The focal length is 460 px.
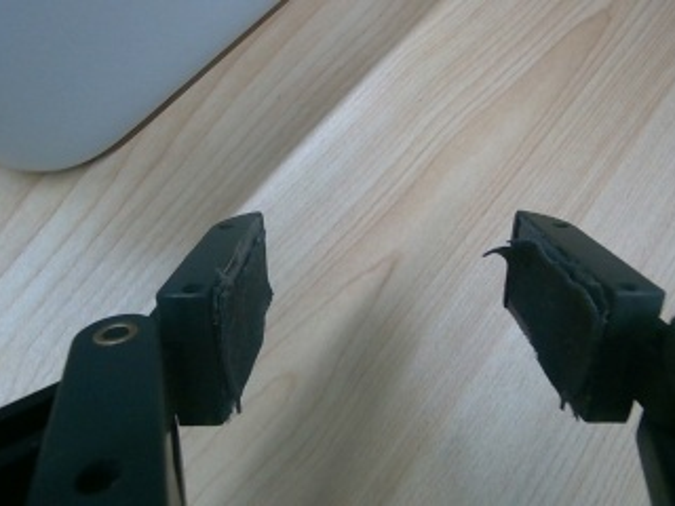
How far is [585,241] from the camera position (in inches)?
3.37

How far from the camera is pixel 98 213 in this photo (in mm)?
150

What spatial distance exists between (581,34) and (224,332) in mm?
187

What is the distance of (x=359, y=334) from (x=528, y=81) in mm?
116

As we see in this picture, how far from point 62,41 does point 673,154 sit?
0.199 metres

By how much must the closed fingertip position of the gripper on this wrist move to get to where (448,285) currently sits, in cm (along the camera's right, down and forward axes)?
(2.1, 0.3, 3.4)

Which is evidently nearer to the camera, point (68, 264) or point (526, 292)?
point (526, 292)

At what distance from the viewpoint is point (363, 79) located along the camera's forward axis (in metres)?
0.169

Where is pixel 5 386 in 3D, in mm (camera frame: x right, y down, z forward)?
(-95, 38, 134)

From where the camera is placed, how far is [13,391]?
0.134 metres

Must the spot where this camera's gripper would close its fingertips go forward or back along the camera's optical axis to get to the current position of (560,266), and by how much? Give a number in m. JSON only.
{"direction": "back", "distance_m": 0.032}

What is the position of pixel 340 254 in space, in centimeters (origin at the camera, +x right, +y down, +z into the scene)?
(0.1, 0.0, 14.9)

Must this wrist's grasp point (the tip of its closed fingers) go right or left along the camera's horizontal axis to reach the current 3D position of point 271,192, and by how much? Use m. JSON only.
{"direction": "left", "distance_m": 0.036}

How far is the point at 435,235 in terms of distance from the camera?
15.2 centimetres

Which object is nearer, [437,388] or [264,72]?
[437,388]

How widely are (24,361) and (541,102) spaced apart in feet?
0.633

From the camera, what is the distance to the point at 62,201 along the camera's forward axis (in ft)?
0.496

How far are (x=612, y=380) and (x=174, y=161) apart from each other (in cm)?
14.1

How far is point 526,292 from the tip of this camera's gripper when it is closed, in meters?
0.031

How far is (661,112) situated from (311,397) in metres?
0.167

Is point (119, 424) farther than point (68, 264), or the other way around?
point (68, 264)

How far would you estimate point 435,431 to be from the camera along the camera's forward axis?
0.438 ft

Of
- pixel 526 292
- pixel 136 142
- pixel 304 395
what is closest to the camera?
pixel 526 292

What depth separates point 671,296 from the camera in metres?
0.148

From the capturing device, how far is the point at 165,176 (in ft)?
0.509

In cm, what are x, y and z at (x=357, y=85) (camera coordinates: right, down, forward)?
(0.8, -6.2, 16.8)

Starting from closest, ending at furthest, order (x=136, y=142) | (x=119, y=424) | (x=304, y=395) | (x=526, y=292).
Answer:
1. (x=119, y=424)
2. (x=526, y=292)
3. (x=304, y=395)
4. (x=136, y=142)
